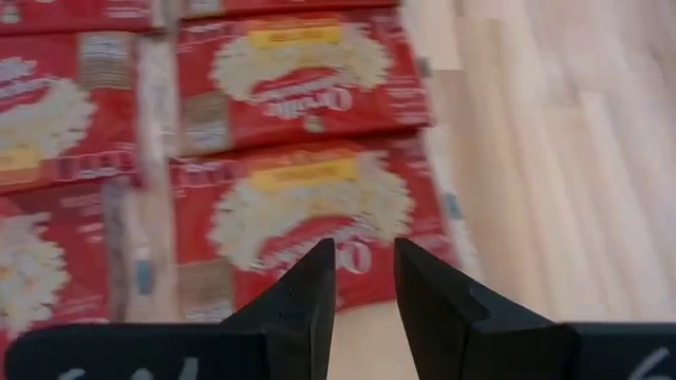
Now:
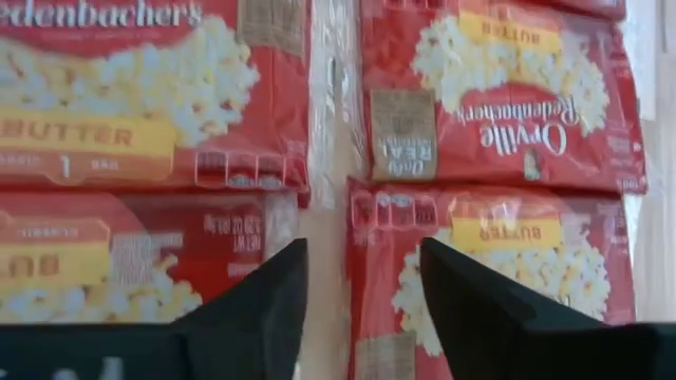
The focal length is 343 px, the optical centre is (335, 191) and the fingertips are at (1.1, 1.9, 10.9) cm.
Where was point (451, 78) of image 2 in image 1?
[242, 77]
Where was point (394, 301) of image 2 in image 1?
[207, 236]
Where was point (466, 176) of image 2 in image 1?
[258, 140]
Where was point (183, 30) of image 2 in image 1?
[43, 91]
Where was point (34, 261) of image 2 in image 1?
out of view
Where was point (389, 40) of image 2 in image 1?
[192, 64]
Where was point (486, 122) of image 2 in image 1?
[273, 101]
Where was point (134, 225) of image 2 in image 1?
[16, 211]
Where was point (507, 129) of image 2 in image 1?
[292, 101]
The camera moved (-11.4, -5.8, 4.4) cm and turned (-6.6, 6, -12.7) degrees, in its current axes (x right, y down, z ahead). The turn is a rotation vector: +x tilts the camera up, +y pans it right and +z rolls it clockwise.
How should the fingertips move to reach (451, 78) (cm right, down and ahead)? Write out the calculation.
Match in image 1: (242, 77)
Lens distortion: small
Without the rotation = (242, 77) rotated by (6.6, -6, 12.7) degrees = (231, 3)
Shift in x = 231 - 451 = -220 px
Pixels from centre = 231 - 335 = -104 px
Depth = (focal length · move right - pixels from centre · move ahead) / shift = (343 · (-11.4) - (-104) · 4.4) / (-220) = (-3910.2 - (-457.6)) / (-220) = -3452.6 / (-220) = 15.7 cm
Right of the camera = (x - centre x) · depth / focal length = (451 - 335) · 15.7 / 343 = 5.3 cm
Down from the camera = (y - centre y) · depth / focal length = (78 - 191) · 15.7 / 343 = -5.2 cm
Offset = (right, down, depth) - fingertips = (5.3, -5.2, 15.7) - (1.1, 1.9, 10.9) = (4.2, -7.1, 4.8) cm
If I closed now, would that point be between the fingertips? no
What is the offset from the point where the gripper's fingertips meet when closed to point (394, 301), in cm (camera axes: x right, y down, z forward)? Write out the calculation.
Match in image 1: (207, 236)
Lens distortion: small
Without the rotation = (207, 236) rotated by (6.6, -6, 12.7) degrees = (162, 163)
Shift in x = 162 - 394 = -232 px
Pixels from centre = 162 - 335 = -173 px
Depth = (focal length · move right - pixels from centre · move ahead) / shift = (343 · (-11.4) - (-173) · 4.4) / (-232) = (-3910.2 - (-761.2)) / (-232) = -3149 / (-232) = 13.6 cm
Right of the camera = (x - centre x) · depth / focal length = (394 - 335) · 13.6 / 343 = 2.3 cm
Down from the camera = (y - centre y) · depth / focal length = (301 - 191) · 13.6 / 343 = 4.4 cm
Offset = (right, down, depth) - fingertips = (2.3, 4.4, 13.6) - (1.1, 1.9, 10.9) = (1.2, 2.5, 2.7) cm
If I closed now, would that point be between the fingertips? no
